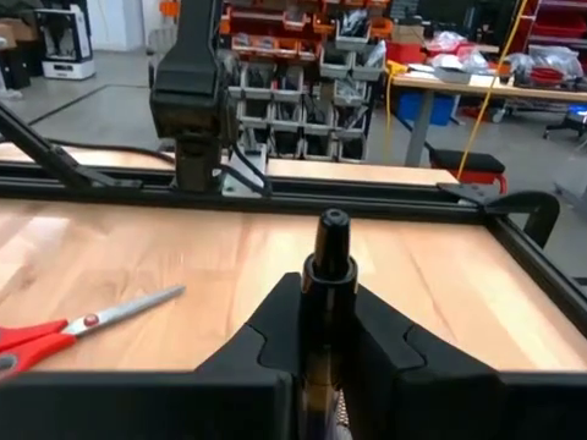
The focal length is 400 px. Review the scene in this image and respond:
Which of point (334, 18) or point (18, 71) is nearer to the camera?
point (334, 18)

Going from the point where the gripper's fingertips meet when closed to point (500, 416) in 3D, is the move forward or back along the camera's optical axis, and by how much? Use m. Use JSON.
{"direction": "back", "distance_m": 0.073}

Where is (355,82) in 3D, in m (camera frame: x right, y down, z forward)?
(0.293, -0.659, 1.900)

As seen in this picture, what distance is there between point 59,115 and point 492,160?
3405mm

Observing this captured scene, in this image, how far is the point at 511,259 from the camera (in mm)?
431

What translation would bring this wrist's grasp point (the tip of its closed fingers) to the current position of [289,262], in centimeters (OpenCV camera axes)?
(-1.0, 2.3, 28.5)

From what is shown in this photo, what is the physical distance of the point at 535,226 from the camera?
1.617 feet

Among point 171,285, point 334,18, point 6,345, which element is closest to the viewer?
point 6,345

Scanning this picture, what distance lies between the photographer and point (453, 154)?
2.214m

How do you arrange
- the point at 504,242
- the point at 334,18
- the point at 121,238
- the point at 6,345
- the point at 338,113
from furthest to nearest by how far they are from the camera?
the point at 338,113 > the point at 334,18 > the point at 504,242 > the point at 121,238 > the point at 6,345

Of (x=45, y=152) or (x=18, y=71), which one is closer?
(x=45, y=152)

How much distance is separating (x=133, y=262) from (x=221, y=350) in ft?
1.108

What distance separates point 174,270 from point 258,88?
1703mm

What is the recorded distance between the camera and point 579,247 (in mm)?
2128

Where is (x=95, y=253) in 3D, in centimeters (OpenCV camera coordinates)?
(-19.5, 3.3, 37.7)

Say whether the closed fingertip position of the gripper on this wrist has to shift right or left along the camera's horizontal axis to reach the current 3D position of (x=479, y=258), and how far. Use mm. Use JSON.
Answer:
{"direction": "right", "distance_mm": 194}

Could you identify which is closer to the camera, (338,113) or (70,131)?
(338,113)

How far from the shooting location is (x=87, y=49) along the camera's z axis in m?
4.602

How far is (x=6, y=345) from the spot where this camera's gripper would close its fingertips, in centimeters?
26.3

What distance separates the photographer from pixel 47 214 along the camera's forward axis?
0.430 m

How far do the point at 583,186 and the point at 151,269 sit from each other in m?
3.323

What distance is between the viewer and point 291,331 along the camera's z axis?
70mm

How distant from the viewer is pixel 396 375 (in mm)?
58

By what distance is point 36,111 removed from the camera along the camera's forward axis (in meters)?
3.389

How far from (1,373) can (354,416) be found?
0.272 m

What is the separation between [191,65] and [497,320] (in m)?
0.378

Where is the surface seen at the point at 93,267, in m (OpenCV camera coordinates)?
(-0.187, 0.044, 0.358)
